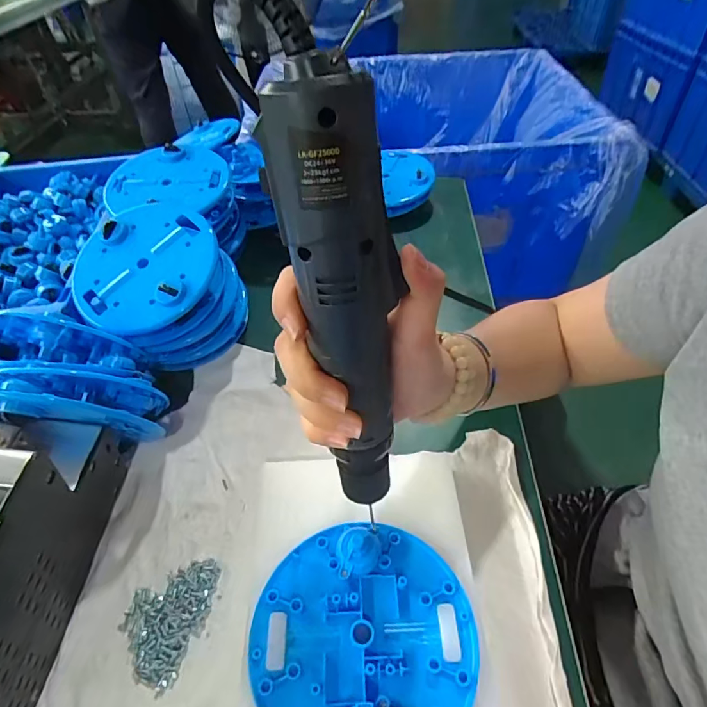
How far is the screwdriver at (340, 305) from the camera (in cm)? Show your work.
Edge pixels: (306, 51), (379, 501)
Real size across the view ≈ 22.1 cm
Size in pixels = √((379 − 306)² + (501 − 51)²) = 456 px
Focal length ≈ 450 px
Depth = focal length × real size ÷ size in pixels = 450 × 22.1 ÷ 456 = 21.8 cm
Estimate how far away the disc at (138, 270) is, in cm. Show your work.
Edge pixels: (72, 270), (215, 270)
Real size across the view ≈ 13.1 cm
Size in pixels = 215 − 72 = 143 px
Depth = focal length × real size ÷ size in pixels = 450 × 13.1 ÷ 143 = 41.2 cm
